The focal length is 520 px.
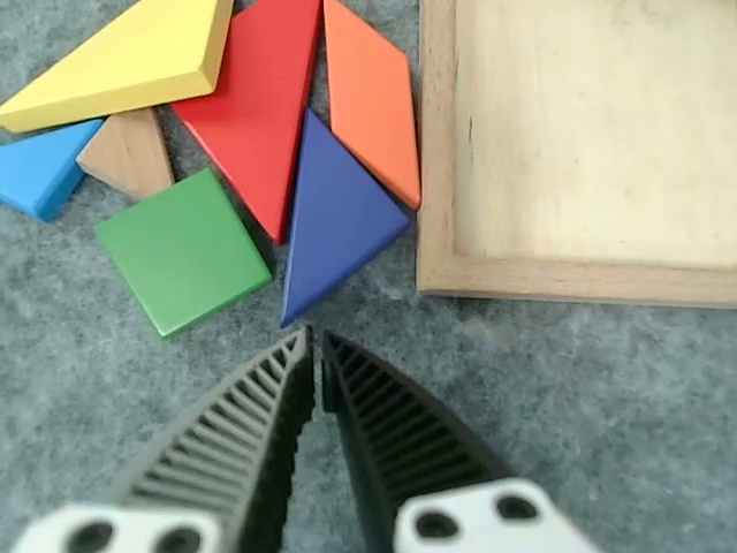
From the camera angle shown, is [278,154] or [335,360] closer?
[335,360]

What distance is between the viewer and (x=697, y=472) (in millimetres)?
146

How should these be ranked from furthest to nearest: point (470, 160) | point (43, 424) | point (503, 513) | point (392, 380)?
1. point (470, 160)
2. point (43, 424)
3. point (392, 380)
4. point (503, 513)

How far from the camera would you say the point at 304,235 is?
14.5 centimetres

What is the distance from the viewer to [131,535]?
69mm

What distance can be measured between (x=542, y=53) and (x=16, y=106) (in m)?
0.162

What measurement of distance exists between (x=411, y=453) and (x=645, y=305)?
10.2 centimetres

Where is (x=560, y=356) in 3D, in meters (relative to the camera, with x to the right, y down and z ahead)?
(0.056, 0.023, 0.150)

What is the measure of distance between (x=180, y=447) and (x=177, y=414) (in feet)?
0.184

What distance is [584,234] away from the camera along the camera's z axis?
0.159 metres

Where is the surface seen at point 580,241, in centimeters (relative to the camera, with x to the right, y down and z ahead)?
(6.5, -1.1, 15.8)

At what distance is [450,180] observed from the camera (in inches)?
6.23

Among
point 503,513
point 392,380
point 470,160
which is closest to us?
point 503,513

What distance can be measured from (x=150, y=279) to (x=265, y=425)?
0.216ft

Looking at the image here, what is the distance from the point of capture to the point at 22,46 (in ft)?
0.537

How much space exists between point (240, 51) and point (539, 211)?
10.4 centimetres

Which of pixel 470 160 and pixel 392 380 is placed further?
pixel 470 160

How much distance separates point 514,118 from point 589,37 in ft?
0.138

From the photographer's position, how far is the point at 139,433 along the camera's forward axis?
0.139 m

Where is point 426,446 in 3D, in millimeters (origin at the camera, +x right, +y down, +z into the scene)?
(11, 30, 93)

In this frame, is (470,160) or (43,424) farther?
(470,160)

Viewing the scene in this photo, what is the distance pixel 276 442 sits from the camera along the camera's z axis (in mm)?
92

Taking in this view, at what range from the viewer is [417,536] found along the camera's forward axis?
7.1cm
